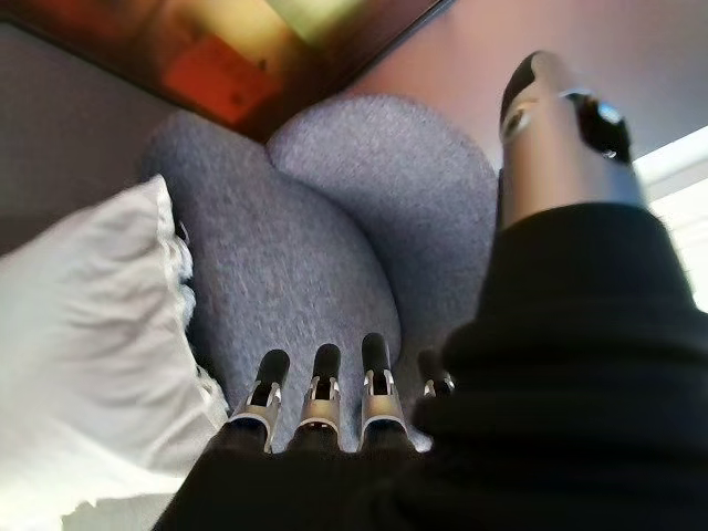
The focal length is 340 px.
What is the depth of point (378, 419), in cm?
9.8
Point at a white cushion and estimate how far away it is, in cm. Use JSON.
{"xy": [112, 412], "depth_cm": 34.4}
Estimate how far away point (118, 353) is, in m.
0.362
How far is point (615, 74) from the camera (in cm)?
86.2
